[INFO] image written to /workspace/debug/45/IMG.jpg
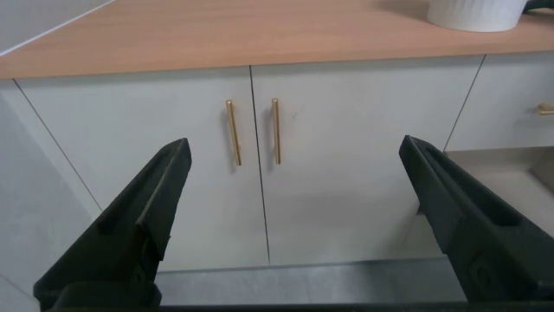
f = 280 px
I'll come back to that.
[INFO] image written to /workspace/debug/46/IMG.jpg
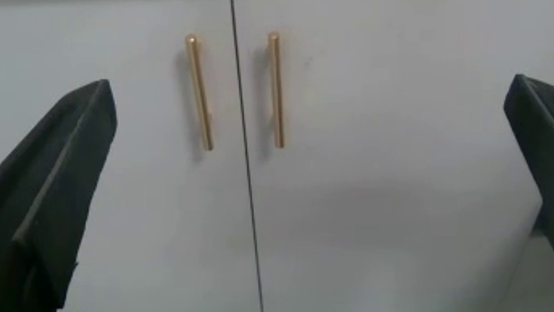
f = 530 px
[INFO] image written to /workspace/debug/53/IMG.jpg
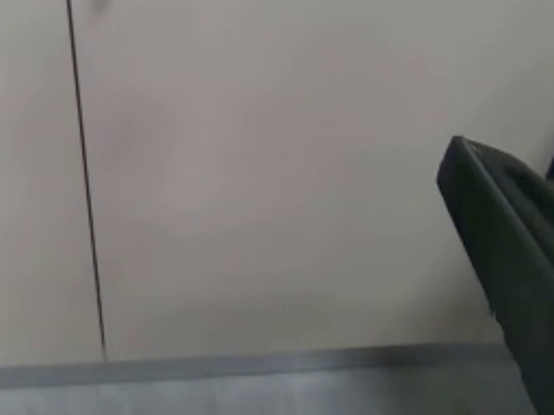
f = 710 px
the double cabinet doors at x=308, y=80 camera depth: 521 millimeters
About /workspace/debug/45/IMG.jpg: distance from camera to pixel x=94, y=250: 72 millimeters
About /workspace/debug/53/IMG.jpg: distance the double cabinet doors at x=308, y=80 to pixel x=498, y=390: 502 millimeters
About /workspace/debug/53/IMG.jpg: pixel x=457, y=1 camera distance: 504 millimeters
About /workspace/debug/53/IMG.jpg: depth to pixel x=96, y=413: 781 millimeters
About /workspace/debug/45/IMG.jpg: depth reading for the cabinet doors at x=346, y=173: 594 millimeters
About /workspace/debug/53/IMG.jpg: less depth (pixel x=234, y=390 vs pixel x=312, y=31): pixel x=312, y=31
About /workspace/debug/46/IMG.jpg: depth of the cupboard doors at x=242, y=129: 564 millimeters
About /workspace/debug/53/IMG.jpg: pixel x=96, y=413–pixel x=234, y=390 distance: 158 millimeters
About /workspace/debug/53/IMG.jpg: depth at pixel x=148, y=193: 560 millimeters
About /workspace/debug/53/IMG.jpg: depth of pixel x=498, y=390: 866 millimeters
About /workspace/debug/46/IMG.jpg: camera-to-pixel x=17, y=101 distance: 518 millimeters
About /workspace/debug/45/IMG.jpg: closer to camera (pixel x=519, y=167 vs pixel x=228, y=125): pixel x=228, y=125
